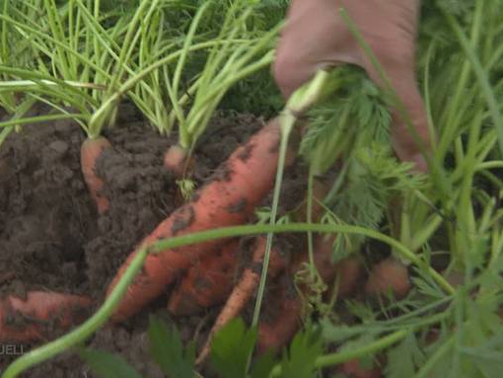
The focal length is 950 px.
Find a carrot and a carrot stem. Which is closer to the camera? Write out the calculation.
Carrot: pixel (204, 216), depth ≈ 69.7 cm
Carrot stem: pixel (287, 125), depth ≈ 60.3 cm
Depths: 60.3 < 69.7
Closer: carrot stem
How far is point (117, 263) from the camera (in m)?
0.726
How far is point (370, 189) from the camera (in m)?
0.613
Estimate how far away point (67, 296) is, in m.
0.722
